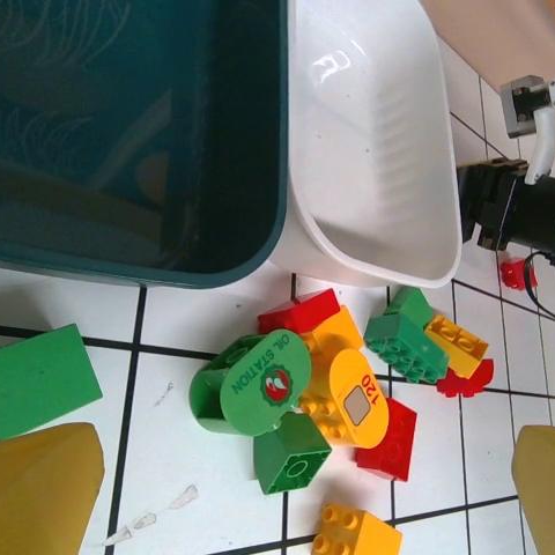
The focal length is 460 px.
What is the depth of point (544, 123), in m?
0.326
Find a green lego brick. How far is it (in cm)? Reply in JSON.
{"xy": [291, 453], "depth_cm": 23.5}
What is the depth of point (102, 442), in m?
0.206
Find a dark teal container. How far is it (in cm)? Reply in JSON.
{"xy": [111, 132], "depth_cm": 23.6}
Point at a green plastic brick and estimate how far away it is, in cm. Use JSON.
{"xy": [29, 382], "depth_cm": 16.4}
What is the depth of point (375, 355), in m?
0.343
